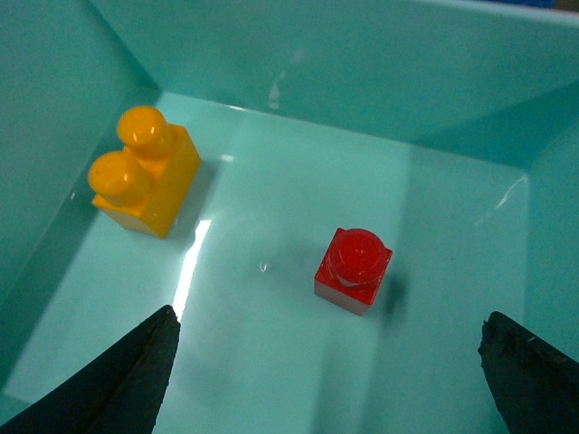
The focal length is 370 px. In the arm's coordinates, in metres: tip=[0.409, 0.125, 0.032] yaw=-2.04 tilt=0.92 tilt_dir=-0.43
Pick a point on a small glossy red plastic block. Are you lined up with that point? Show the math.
Small glossy red plastic block: pixel (354, 269)
Going straight down, the gripper lands at: (321, 342)
Error right in the image ≈ 0.014 m
Error up in the image ≈ 0.026 m
Image right, in the arm's axes = (cos(yaw), sin(yaw)) = (cos(-2.04), sin(-2.04)) = (-0.452, -0.892)
Image up, in the arm's axes = (-sin(yaw), cos(yaw)) = (0.892, -0.452)
Move = error right * image right + error up * image up = 0.014 * (-0.452, -0.892) + 0.026 * (0.892, -0.452) = (0.017, -0.024) m
New position = tip + move = (0.409, 0.125) + (0.017, -0.024) = (0.426, 0.101) m
Distance to move = sqrt(0.017^2 + (-0.024)^2) = 0.029 m
Lined up (within 0.02 m)? 0.029 >= 0.02, so no
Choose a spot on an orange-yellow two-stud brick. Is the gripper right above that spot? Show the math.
Orange-yellow two-stud brick: pixel (145, 180)
Going straight down, the gripper lands at: (321, 342)
Error right in the image ≈ -0.096 m
Error up in the image ≈ 0.078 m
Image right, in the arm's axes = (cos(yaw), sin(yaw)) = (cos(-2.04), sin(-2.04)) = (-0.452, -0.892)
Image up, in the arm's axes = (-sin(yaw), cos(yaw)) = (0.892, -0.452)
Move = error right * image right + error up * image up = -0.096 * (-0.452, -0.892) + 0.078 * (0.892, -0.452) = (0.113, 0.050) m
New position = tip + move = (0.409, 0.125) + (0.113, 0.050) = (0.522, 0.175) m
Distance to move = sqrt(0.113^2 + 0.050^2) = 0.124 m
Lined up (within 0.02 m)? 0.124 >= 0.02, so no
